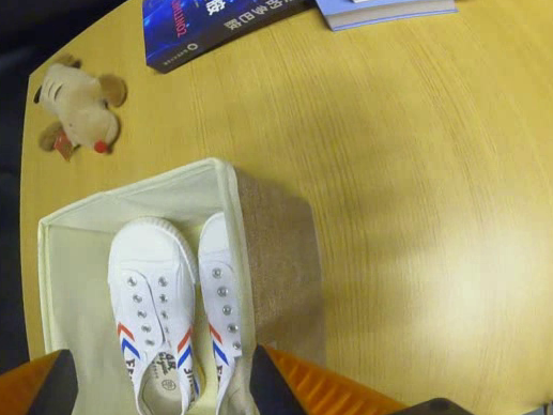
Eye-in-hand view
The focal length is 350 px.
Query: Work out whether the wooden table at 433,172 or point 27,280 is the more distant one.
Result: point 27,280
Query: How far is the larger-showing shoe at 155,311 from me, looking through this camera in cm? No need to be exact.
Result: 27
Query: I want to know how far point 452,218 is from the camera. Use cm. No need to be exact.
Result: 30
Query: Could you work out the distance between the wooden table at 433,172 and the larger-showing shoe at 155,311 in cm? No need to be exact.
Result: 29
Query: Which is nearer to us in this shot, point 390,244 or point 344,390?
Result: point 344,390
